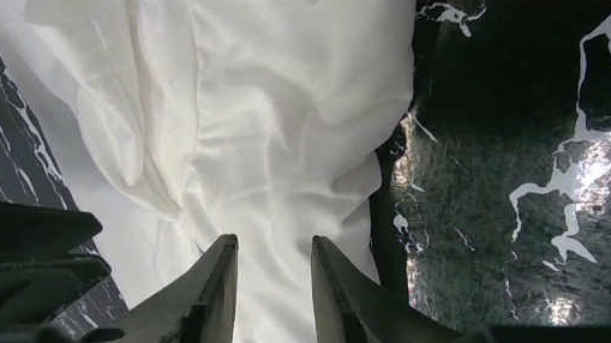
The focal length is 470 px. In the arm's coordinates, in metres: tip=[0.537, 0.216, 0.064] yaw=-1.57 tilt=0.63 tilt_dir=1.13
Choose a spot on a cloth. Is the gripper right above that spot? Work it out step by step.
Cloth: pixel (203, 42)
Spot straight below the gripper: (312, 201)
Error right in the image ≈ -0.044 m
Error up in the image ≈ 0.049 m
Image right, in the arm's axes = (cos(yaw), sin(yaw)) = (cos(-1.57), sin(-1.57)) = (0.001, -1.000)
Image up, in the arm's axes = (-sin(yaw), cos(yaw)) = (1.000, 0.001)
Move = error right × image right + error up × image up = -0.044 × (0.001, -1.000) + 0.049 × (1.000, 0.001) = (0.049, 0.044) m
New position = tip + move = (0.537, 0.216) + (0.049, 0.044) = (0.586, 0.260) m
Distance to move = √(0.049² + 0.044²) = 0.066 m
Lined up (within 0.02 m)? 0.066 ≥ 0.02, so no
